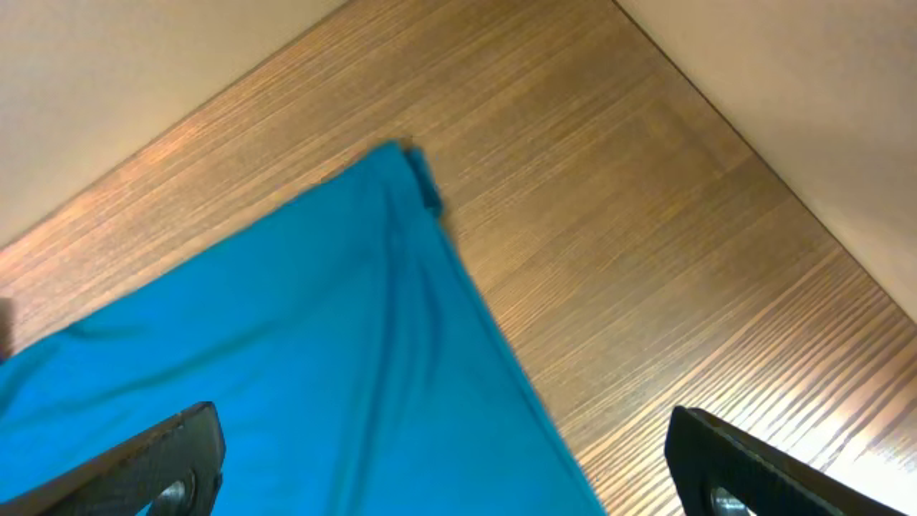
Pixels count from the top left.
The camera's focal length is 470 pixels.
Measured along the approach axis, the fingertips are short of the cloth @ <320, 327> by 30.3 centimetres.
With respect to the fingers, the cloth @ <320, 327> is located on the left.
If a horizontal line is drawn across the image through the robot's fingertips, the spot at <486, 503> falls below it.
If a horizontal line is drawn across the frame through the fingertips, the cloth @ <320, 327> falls above it.
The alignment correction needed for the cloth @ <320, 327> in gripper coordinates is 13.0 centimetres left and 17.5 centimetres down.
